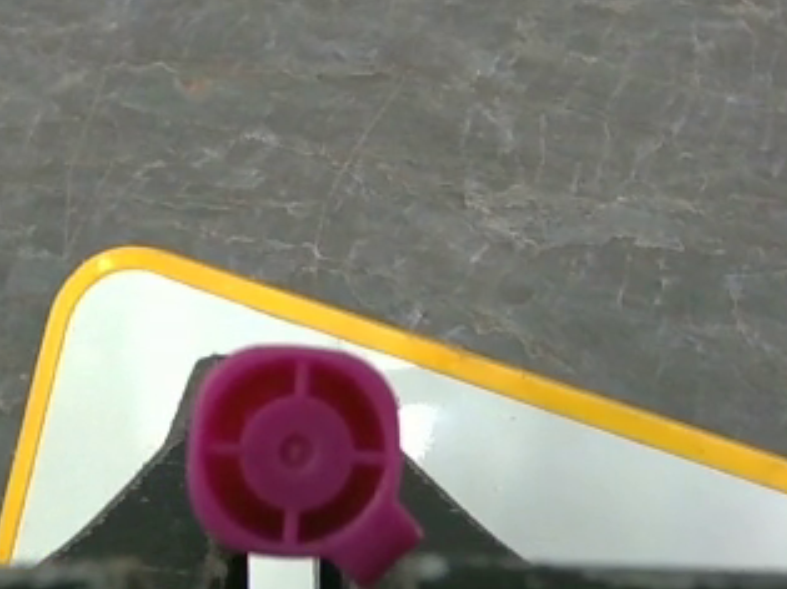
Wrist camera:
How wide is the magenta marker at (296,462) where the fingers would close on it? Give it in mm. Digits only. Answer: 15
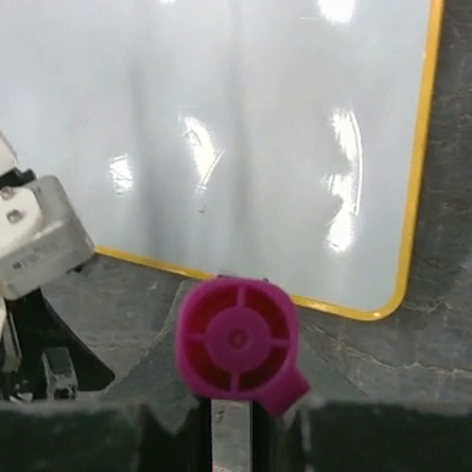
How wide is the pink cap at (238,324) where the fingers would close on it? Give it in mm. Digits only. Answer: 15
